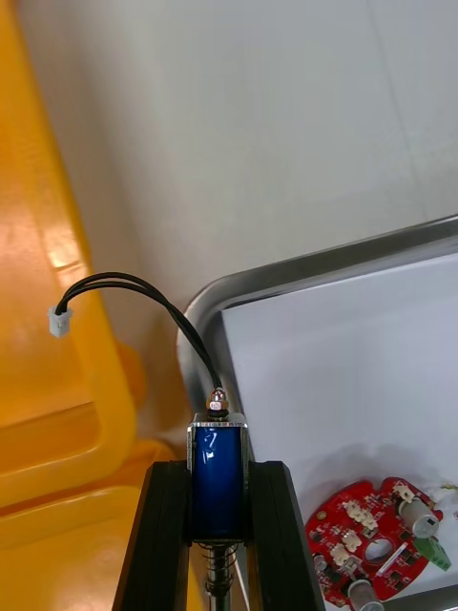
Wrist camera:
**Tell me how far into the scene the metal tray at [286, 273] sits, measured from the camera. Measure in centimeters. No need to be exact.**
About 20 centimeters

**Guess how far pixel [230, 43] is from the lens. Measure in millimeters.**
About 223 millimeters

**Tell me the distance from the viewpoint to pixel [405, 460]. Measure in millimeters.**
About 234 millimeters

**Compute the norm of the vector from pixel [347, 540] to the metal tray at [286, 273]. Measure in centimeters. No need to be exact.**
About 17 centimeters

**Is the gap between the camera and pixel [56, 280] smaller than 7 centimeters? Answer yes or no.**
No

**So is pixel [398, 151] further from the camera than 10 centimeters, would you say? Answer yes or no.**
Yes

